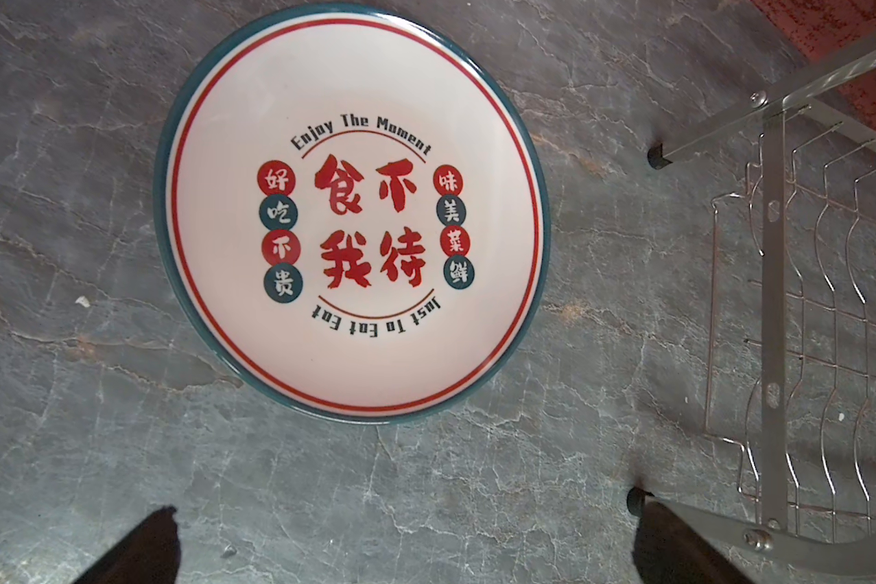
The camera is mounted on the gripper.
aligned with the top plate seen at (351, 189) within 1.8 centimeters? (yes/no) No
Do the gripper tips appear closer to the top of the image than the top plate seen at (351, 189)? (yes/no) No
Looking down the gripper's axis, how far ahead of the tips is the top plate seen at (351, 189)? Roughly 6.9 inches
